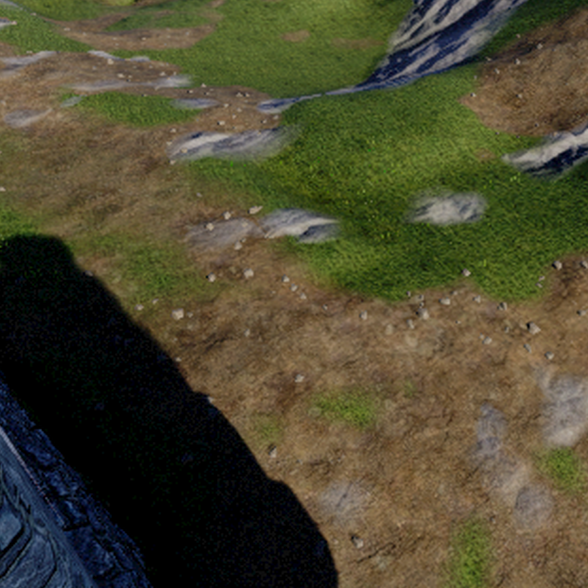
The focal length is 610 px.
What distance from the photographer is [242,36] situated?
120ft

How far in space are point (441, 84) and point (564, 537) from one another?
60.7 feet

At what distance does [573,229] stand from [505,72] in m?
10.5

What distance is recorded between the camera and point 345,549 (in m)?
13.7

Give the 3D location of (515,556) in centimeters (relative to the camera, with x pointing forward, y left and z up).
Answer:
(1354, -477, -546)

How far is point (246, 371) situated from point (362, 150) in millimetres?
10962

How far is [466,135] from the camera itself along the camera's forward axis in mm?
22851

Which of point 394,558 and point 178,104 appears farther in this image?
point 178,104

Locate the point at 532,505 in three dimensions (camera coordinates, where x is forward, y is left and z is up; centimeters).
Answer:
(1413, -544, -467)

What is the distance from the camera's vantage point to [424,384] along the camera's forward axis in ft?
52.3

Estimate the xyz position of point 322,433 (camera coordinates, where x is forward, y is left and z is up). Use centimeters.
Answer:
(1529, -77, -320)

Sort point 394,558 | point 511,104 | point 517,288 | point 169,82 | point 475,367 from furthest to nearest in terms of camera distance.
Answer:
point 169,82
point 511,104
point 517,288
point 475,367
point 394,558

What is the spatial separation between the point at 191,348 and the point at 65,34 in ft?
81.4

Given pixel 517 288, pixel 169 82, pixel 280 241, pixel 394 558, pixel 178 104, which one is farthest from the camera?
pixel 169 82

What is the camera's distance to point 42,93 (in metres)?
27.6

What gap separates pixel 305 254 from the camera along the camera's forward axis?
63.1 ft

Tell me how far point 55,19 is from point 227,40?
12523 millimetres

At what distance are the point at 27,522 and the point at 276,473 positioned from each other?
904 cm

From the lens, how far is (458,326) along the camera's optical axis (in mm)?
16993

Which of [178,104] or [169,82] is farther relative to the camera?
[169,82]

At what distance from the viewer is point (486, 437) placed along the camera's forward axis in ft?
49.4

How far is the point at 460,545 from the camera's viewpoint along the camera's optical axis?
13.7 metres

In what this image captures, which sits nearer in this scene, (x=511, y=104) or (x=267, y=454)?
(x=267, y=454)
